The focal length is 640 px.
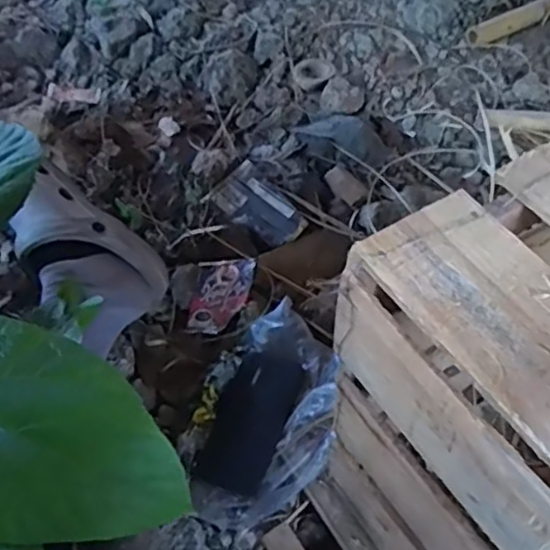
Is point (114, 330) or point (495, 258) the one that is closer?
point (495, 258)

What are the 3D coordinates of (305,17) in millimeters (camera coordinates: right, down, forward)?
(57, -447, 1156)

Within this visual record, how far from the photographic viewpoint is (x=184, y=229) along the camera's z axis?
2.947 feet

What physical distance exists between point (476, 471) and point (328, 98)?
0.78m

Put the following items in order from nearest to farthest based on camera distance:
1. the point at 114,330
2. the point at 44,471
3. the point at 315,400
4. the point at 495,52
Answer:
the point at 44,471
the point at 315,400
the point at 114,330
the point at 495,52

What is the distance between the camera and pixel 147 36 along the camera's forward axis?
43.38 inches

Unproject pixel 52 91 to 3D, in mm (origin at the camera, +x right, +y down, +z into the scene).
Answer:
(-347, -287, 1070)

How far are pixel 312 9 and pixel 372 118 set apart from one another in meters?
0.27

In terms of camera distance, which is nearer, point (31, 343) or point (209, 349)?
point (31, 343)

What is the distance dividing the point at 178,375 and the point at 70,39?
0.65 m

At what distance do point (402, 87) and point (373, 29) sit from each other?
0.470 ft

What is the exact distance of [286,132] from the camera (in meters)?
1.03

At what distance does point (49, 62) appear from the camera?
109.5cm

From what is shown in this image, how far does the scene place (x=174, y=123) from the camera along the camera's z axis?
3.371ft

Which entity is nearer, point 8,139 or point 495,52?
point 8,139

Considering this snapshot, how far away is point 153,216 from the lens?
0.92m

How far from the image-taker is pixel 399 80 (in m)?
1.09

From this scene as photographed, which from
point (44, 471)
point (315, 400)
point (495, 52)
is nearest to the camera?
point (44, 471)

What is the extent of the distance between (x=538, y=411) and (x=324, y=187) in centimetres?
65.8

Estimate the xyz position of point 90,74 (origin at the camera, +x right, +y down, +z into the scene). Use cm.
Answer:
(-29.4, -32.0, 108.9)

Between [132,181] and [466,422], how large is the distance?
73.3 centimetres

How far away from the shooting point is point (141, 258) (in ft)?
2.62

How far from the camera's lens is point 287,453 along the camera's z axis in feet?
2.32
